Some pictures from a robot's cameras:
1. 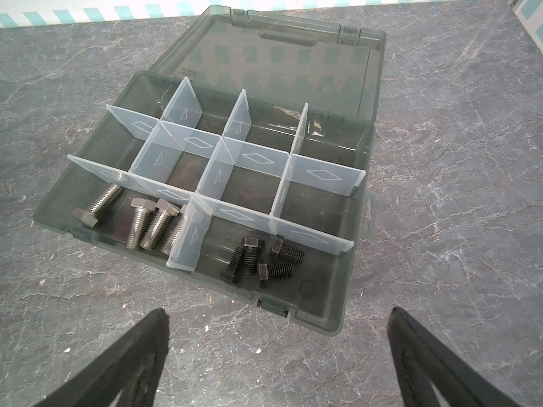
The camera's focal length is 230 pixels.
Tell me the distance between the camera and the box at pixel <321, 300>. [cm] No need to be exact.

22

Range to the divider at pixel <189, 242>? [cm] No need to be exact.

21

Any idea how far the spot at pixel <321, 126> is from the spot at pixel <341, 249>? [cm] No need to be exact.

14

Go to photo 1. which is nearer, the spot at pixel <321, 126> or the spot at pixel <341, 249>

spot at pixel <341, 249>

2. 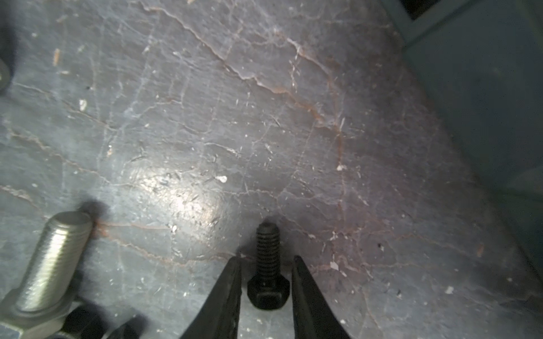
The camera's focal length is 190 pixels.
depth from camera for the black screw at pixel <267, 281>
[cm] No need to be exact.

9

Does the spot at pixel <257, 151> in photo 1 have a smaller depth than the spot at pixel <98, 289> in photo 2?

No

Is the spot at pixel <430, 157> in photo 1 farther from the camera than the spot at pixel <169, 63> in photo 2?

Yes

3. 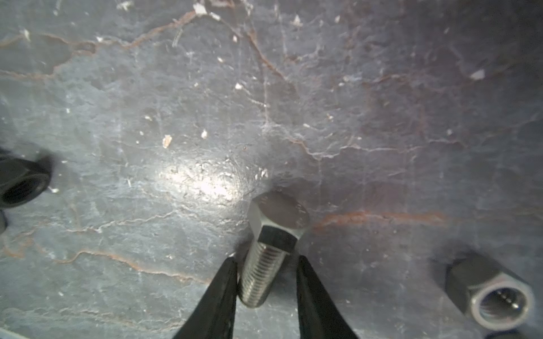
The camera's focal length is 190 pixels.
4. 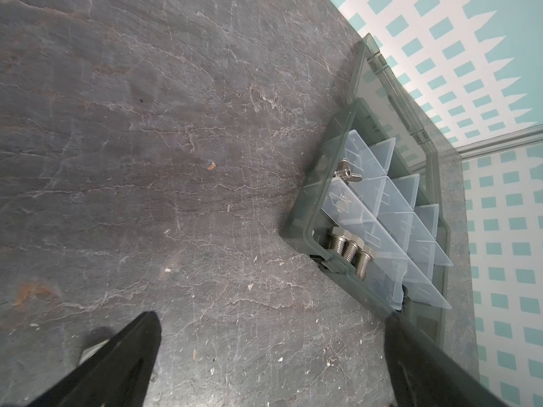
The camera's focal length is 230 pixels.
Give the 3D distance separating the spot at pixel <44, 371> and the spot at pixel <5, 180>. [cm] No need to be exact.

11

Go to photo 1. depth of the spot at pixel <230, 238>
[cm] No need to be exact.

25

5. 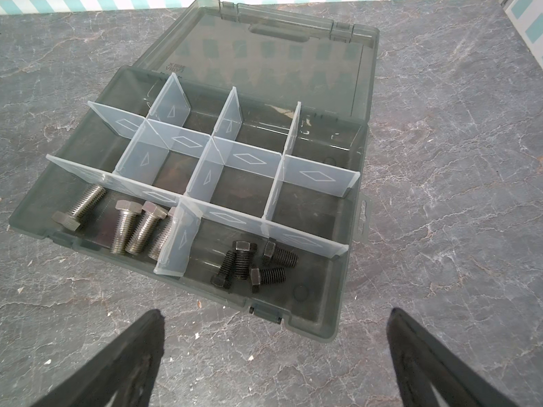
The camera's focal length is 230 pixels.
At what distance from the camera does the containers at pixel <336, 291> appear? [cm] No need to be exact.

19

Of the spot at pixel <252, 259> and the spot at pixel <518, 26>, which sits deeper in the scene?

spot at pixel <518, 26>

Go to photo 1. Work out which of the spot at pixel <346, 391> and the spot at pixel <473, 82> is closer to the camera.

spot at pixel <346, 391>

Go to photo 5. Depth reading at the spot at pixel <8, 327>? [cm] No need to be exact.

23

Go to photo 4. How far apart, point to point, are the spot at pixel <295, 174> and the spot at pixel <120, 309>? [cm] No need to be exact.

20

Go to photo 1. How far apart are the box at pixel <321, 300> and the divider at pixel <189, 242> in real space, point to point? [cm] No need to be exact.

14

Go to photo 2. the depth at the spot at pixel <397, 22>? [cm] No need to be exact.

7

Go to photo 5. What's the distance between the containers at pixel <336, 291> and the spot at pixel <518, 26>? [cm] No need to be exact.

57

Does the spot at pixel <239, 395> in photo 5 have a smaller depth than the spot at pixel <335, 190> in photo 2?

No

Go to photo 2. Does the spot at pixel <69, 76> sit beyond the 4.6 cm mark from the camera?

Yes

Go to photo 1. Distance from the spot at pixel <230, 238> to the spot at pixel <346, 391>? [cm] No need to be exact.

17

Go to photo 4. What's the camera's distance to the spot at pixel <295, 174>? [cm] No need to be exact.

27

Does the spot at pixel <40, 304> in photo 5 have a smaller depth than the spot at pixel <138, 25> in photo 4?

No

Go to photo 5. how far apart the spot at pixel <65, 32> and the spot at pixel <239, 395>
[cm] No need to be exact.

55

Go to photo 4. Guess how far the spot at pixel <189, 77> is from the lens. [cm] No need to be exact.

21

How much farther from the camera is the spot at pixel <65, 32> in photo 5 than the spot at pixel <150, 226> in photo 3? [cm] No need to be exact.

28

